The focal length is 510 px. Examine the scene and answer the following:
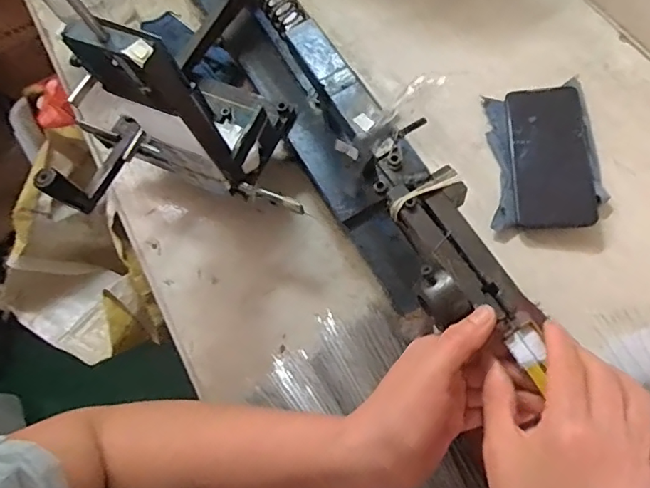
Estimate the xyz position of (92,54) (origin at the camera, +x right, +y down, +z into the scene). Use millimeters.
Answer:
(-153, -126, 342)

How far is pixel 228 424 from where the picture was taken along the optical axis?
0.350 metres

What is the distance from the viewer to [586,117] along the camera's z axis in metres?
0.527

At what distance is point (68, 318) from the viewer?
68.3 cm

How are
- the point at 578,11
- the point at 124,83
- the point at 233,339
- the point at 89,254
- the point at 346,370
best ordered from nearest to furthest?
the point at 124,83 < the point at 346,370 < the point at 233,339 < the point at 578,11 < the point at 89,254

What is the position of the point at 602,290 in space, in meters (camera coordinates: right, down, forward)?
(0.264, 0.044, 0.470)

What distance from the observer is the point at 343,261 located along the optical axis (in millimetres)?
542

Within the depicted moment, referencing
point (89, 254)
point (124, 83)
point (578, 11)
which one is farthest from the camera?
point (89, 254)

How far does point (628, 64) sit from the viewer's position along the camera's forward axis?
21.89 inches

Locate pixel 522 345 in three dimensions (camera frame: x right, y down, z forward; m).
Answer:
(0.129, 0.065, 0.330)

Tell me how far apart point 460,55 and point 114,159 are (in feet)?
1.324

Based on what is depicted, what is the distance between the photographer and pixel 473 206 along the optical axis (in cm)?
53.1

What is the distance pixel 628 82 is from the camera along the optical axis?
547 mm

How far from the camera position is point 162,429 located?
36.0 centimetres

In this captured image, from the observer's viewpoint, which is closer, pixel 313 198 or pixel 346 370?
pixel 346 370

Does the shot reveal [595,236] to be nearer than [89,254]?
Yes

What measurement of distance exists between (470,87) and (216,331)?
0.384 meters

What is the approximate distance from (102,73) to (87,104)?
1.166 feet

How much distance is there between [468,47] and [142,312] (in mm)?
508

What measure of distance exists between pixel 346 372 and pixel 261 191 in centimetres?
18.0

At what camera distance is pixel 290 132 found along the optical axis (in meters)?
0.522

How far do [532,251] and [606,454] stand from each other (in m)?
0.266

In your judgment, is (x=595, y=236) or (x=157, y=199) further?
(x=157, y=199)
